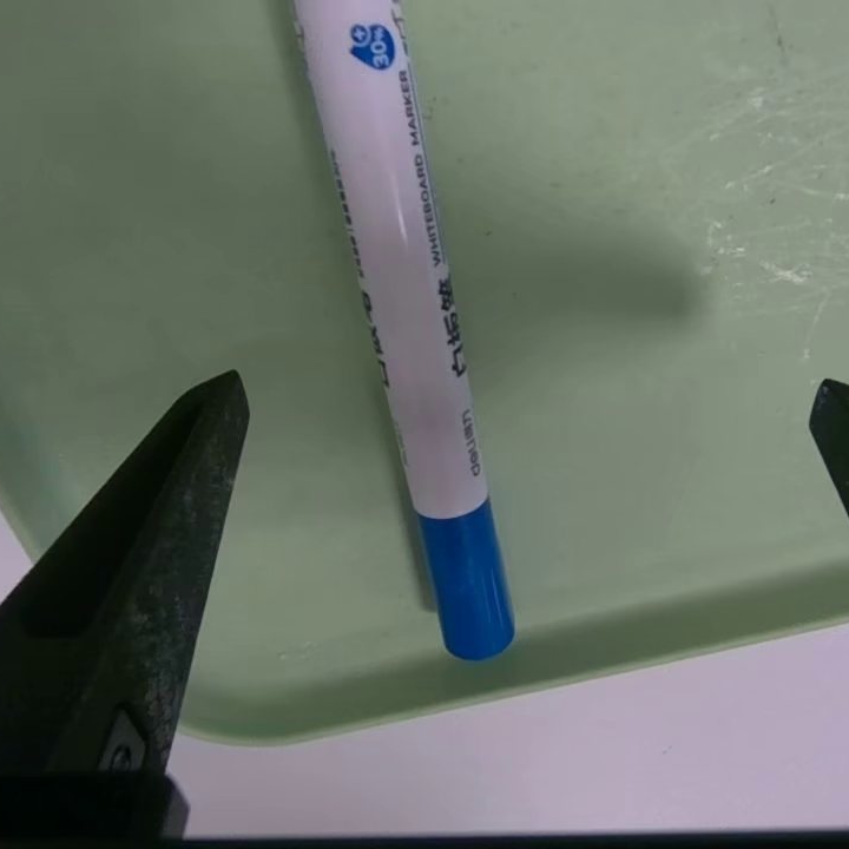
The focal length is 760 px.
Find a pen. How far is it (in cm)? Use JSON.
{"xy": [416, 296], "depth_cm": 13.1}
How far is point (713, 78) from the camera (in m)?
0.133
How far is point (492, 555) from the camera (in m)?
0.159
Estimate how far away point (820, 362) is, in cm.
15.8
